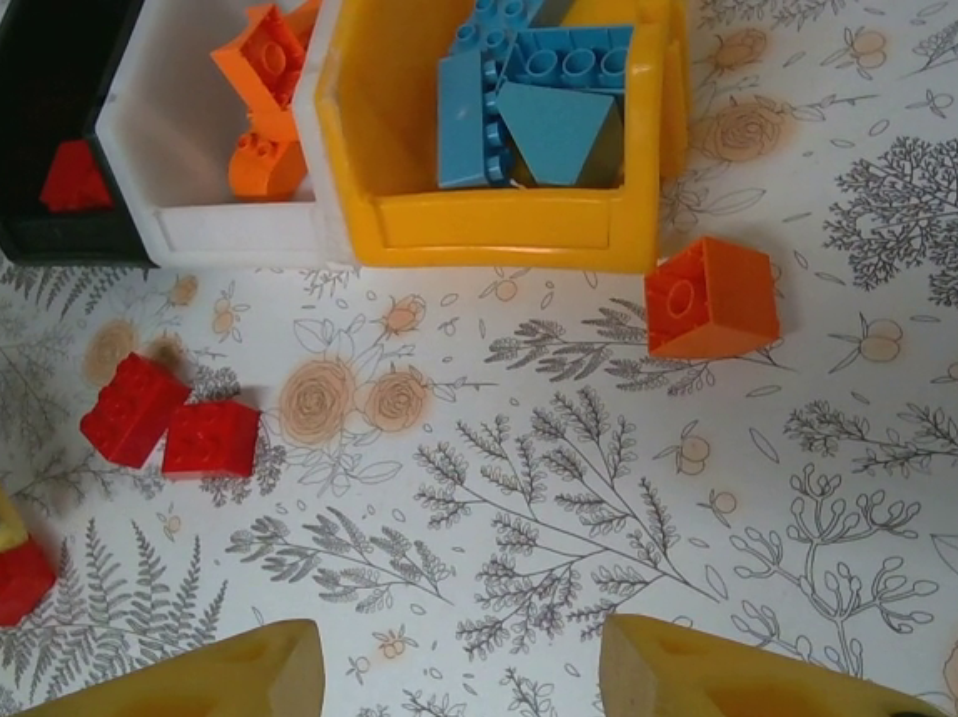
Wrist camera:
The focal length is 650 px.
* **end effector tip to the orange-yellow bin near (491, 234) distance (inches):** 6.8
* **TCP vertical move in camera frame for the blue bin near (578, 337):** no blue bin visible
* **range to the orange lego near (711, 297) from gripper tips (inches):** 6.0
